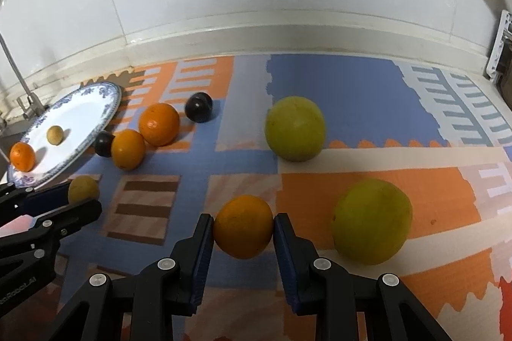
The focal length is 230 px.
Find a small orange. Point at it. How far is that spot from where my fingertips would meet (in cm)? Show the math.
Where the fingertips would meet: at (245, 221), depth ≈ 12.9 cm
Small orange: at (243, 225), depth ≈ 10.7 cm
Ahead = object depth - fingertip depth = 10.7 - 12.9 = -2.2 cm
Right of the fingertips ≈ -0.1 cm
Down from the fingertips ≈ -0.4 cm
Total distance = √(ahead² + right² + down²) = √((-2.2)² + (-0.1)² + (-0.4)²) = 2.2 cm
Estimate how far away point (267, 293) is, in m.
0.120
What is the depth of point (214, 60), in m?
0.310
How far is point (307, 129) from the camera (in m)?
0.159
